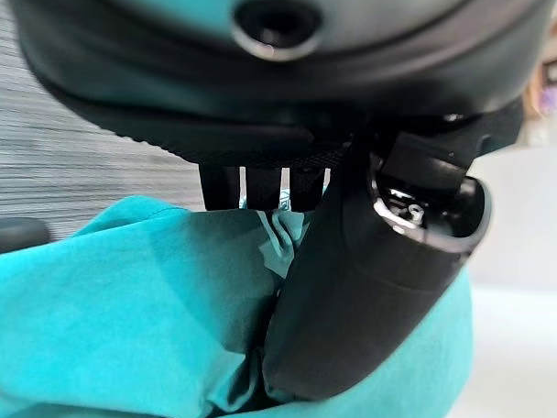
Comparing the surface at column 436, row 255 and the surface at column 84, row 184, the more distant object is the surface at column 84, row 184.
Comparing the surface at column 316, row 86 and the surface at column 236, row 413, the more distant object is the surface at column 236, row 413.
Comparing the surface at column 1, row 340 and the surface at column 267, row 135, the more distant object is the surface at column 1, row 340.
Along the camera's viewing axis, the surface at column 431, row 362 is 99 millimetres out.
Straight-line distance, the surface at column 316, row 86 to the surface at column 84, row 184: 594 millimetres.
The surface at column 431, row 362 and the surface at column 236, row 413 sit about 72 millimetres from each other.
The real-world distance between the surface at column 436, row 255 and the surface at column 267, row 135 is approximately 46 millimetres.
